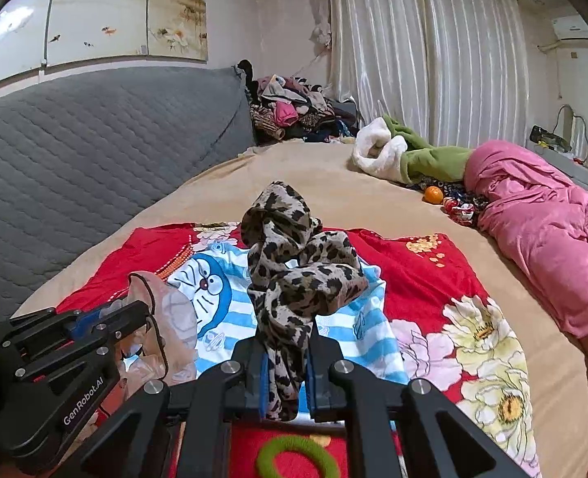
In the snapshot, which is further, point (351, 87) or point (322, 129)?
point (351, 87)

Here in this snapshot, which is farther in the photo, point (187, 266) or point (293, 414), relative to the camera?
point (187, 266)

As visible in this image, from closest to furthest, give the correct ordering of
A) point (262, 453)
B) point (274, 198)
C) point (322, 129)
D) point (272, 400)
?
point (272, 400), point (274, 198), point (262, 453), point (322, 129)

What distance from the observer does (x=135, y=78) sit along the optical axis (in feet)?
2.35

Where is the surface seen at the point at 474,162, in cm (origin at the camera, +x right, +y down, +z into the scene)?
(54.0, -23.7, 58.4)

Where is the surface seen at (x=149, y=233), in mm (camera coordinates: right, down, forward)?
(-374, -19, 579)

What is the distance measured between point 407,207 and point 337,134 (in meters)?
1.29

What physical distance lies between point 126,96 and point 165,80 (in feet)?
0.86

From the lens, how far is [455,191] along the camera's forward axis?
0.67 metres

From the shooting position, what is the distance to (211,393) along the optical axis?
0.06 m

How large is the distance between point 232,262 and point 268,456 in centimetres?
29.4

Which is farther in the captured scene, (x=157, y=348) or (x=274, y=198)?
(x=157, y=348)

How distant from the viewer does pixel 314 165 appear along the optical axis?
106.2cm

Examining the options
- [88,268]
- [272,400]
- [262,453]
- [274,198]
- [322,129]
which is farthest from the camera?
[322,129]

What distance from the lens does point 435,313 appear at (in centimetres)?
32.6

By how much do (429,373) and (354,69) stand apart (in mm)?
2513

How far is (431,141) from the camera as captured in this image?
82.43 inches

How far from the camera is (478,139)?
1931mm

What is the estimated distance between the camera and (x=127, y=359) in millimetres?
130

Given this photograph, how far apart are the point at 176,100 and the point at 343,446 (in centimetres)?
128.5

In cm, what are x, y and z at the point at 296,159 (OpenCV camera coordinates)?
(1.5, -37.8, 116.3)

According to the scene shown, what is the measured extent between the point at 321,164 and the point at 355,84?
1592 mm

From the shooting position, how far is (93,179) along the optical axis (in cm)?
59.6
